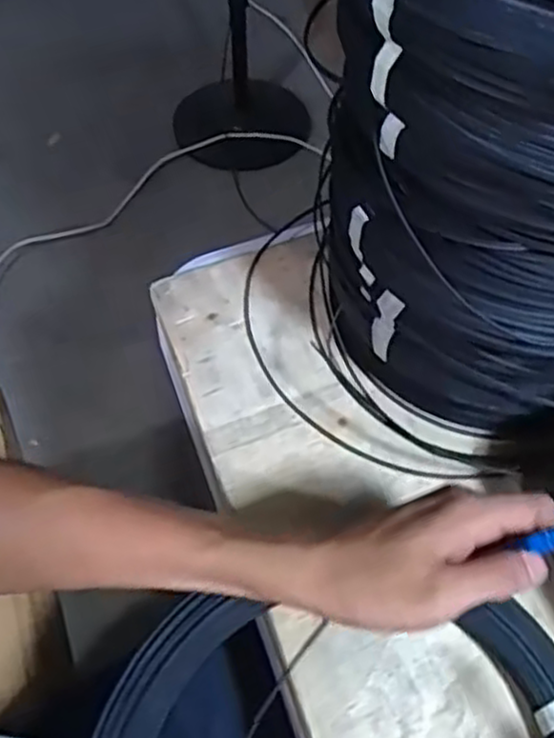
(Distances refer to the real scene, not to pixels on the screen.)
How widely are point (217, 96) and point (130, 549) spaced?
187.0cm

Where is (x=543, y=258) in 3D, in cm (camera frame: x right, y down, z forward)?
(16.0, -6.7, 41.9)

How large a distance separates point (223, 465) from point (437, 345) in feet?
0.647

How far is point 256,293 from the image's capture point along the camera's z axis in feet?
2.284

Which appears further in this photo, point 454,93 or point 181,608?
point 181,608

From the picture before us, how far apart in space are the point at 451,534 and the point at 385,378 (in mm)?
252

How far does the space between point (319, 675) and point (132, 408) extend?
1141mm

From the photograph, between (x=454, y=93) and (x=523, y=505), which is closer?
(x=454, y=93)

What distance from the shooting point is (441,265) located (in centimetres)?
44.4

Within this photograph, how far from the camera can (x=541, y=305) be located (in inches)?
17.75

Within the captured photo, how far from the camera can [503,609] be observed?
516 millimetres

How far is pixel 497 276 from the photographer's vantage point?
0.439 m

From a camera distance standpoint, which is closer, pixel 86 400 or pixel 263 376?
pixel 263 376

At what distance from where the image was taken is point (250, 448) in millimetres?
619

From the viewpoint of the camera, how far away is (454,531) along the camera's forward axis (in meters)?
0.391

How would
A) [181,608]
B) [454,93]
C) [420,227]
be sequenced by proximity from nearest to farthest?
[454,93] < [420,227] < [181,608]

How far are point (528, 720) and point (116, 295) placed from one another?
4.504ft

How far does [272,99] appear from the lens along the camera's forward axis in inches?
79.44

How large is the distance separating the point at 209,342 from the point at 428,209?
0.961ft

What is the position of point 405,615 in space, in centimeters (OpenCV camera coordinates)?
(6.7, 11.8, 39.2)

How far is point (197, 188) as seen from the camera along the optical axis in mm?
1909

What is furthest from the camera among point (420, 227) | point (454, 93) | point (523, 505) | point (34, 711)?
point (34, 711)

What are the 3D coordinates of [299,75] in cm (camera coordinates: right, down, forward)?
(6.7, -87.6, 205.3)
